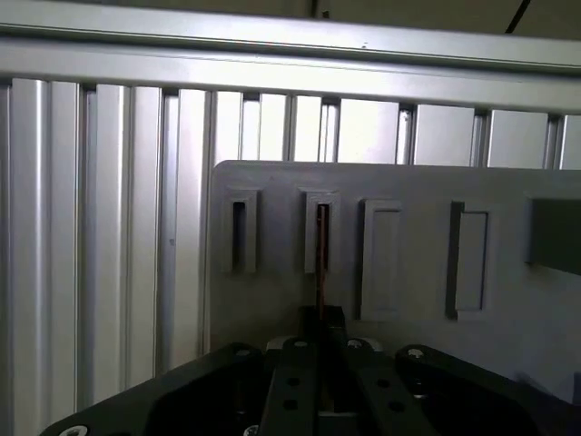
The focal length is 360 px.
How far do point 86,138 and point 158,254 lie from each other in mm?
68

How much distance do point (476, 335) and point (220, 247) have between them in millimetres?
137

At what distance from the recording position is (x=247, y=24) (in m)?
0.172

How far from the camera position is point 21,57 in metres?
0.171

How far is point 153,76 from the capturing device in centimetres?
17.4

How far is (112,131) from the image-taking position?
0.576ft

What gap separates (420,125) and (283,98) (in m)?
0.071

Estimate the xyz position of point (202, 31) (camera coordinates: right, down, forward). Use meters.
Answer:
(-0.043, -0.092, 0.172)

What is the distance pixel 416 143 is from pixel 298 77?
6.8 cm

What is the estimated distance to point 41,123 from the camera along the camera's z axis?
6.83 inches

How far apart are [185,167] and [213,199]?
0.026 meters

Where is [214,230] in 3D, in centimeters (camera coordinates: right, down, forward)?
(-3.5, 0.4, 16.7)

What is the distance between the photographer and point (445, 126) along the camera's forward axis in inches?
7.16

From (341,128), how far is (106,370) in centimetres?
17.3

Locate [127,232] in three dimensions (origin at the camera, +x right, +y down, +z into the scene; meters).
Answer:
(-0.082, 0.005, 0.180)

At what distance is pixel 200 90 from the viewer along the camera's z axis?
17.6cm

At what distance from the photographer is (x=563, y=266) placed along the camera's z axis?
157 millimetres

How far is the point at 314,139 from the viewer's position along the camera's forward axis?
7.06 inches
